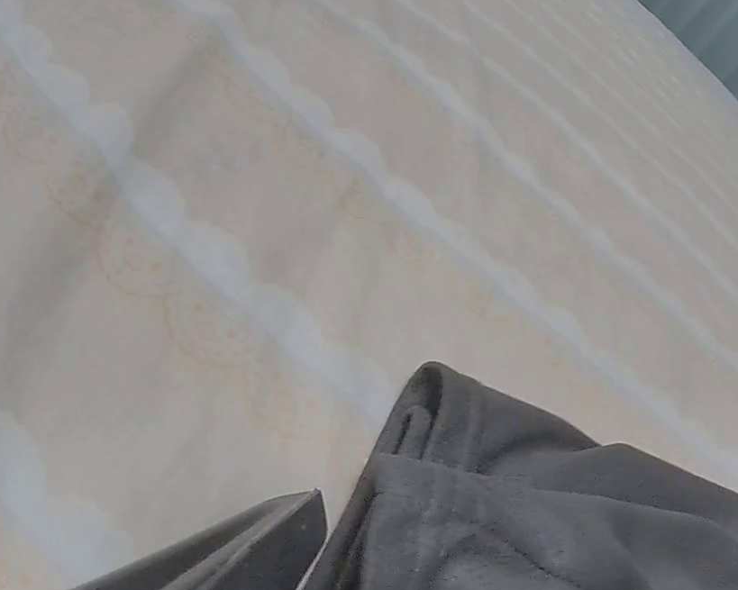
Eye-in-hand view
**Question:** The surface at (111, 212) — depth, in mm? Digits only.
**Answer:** 136

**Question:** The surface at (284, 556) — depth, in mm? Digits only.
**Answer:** 88

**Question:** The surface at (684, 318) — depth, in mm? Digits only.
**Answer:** 217

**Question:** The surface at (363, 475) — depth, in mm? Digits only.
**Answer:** 122

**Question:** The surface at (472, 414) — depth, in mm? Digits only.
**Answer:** 122

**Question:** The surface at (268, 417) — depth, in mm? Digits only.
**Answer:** 124

